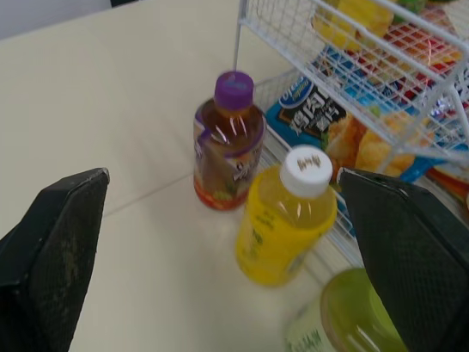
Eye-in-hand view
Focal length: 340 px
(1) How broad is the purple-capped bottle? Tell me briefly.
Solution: Best guess: 2.3 inches.
